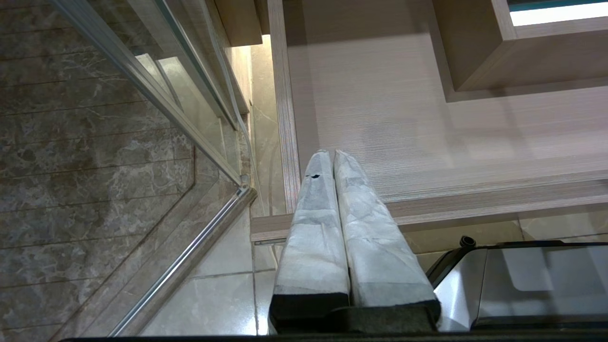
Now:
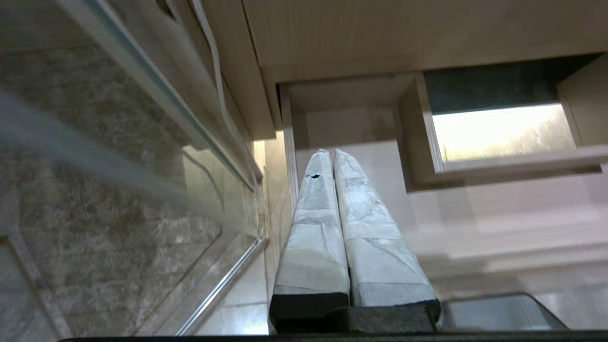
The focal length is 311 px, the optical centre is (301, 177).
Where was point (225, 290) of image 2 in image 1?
[197, 256]
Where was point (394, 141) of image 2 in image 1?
[424, 35]
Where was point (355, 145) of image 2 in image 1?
[371, 39]
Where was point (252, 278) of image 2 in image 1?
[234, 239]
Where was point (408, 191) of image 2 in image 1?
[448, 98]
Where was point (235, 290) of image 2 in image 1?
[212, 255]
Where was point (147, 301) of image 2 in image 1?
[95, 270]
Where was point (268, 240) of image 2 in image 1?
[254, 192]
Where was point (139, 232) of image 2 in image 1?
[88, 184]
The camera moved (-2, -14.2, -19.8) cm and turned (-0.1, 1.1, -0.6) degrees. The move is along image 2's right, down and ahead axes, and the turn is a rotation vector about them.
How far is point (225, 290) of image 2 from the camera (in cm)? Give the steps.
Match in image 1: (197, 256)
Lens distortion: small
With the camera's turn undone = (197, 256) rotated by (0.1, -1.1, 0.6) degrees = (190, 255)
Parallax in x = 190 - 225 = -35 px
Pixels from centre = 190 - 301 = -111 px
Depth = (focal length * move right - pixels from centre * move ahead) / parallax = (311 * (-2) - (-111) * (-19.8)) / (-35) = (-622 - 2197.8) / (-35) = -2819.8 / (-35) = 80.6 cm
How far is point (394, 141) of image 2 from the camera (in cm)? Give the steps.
Match in image 1: (424, 35)
Lens distortion: small
With the camera's turn undone = (424, 35) rotated by (0.1, -1.1, 0.6) degrees = (419, 37)
Parallax in y = 37 - 141 = -104 px
Pixels from centre = 37 - 177 = -140 px
Depth = (focal length * move down - pixels from centre * move ahead) / parallax = (311 * (-14.2) - (-140) * (-19.8)) / (-104) = (-4416.2 - 2772) / (-104) = -7188.2 / (-104) = 69.1 cm
